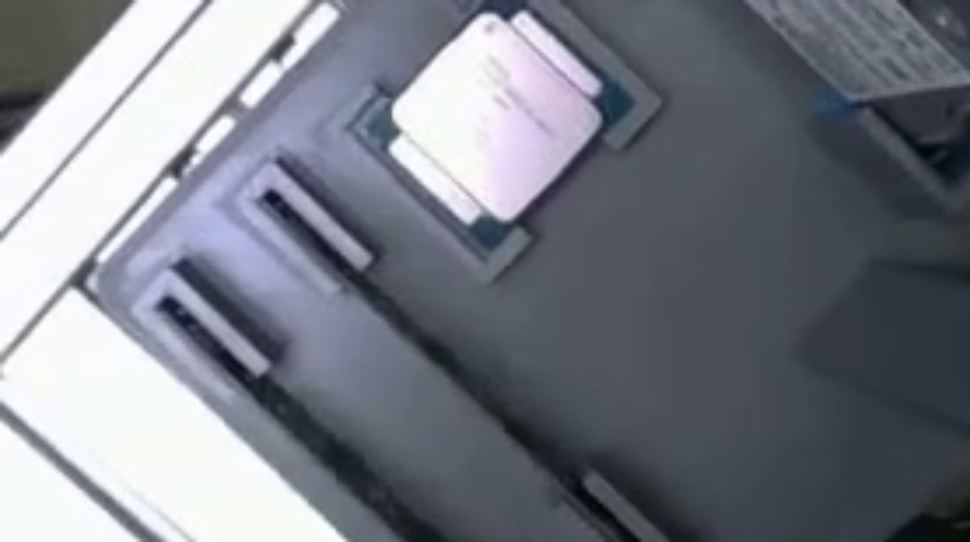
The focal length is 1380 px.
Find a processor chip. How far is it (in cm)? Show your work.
Position in the image: (499, 120)
Edge pixels: (427, 184), (561, 51)
Apparent size = √((561 - 427)² + (184 - 51)²) = 189 px
True size ≈ 4.7 cm
Distance = focal length · true size / apparent size = 1380 · 4.7 / 189 = 34.3 cm
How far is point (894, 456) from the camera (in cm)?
35.5
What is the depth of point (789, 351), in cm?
35.6
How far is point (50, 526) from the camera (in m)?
0.36
